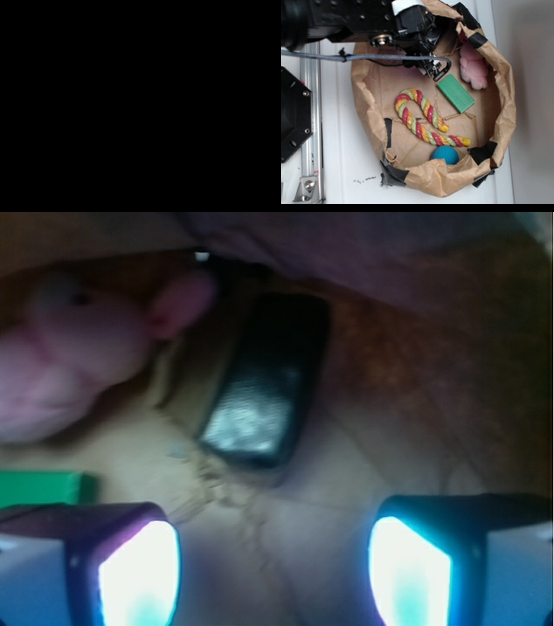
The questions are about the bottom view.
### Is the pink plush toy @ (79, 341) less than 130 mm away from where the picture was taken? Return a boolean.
True

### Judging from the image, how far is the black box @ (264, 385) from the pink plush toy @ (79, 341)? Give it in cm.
About 6.0 cm.

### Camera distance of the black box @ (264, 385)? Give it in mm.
About 92 mm.

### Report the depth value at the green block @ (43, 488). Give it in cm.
About 9.3 cm.

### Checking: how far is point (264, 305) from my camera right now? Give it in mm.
About 99 mm.

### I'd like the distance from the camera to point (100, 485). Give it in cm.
About 10.4 cm.

